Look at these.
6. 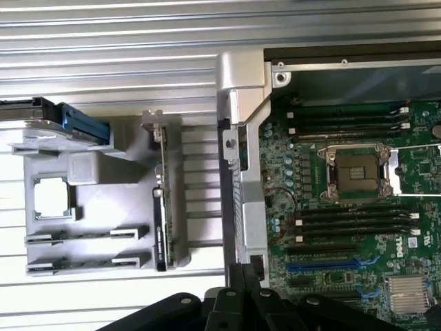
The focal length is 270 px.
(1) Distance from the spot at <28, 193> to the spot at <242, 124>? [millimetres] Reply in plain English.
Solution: Straight line: 324 mm.
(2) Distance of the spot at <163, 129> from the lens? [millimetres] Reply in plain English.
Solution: Somewhere near 299 mm.
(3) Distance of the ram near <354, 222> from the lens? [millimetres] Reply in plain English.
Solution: 353 mm or so.
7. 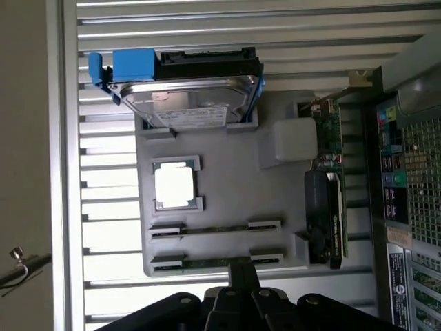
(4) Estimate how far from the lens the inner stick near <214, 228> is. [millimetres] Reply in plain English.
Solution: It's 317 mm away.
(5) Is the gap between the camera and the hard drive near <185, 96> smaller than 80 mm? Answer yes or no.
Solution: no
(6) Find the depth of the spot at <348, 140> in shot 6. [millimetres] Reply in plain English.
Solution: 359 mm, roughly.
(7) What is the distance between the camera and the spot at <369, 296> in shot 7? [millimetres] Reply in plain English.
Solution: 319 mm or so.
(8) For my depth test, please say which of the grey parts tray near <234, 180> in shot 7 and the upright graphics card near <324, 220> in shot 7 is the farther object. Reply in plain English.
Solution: Probably the grey parts tray.
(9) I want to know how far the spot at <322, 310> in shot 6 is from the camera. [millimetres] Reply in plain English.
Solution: 97 mm, roughly.
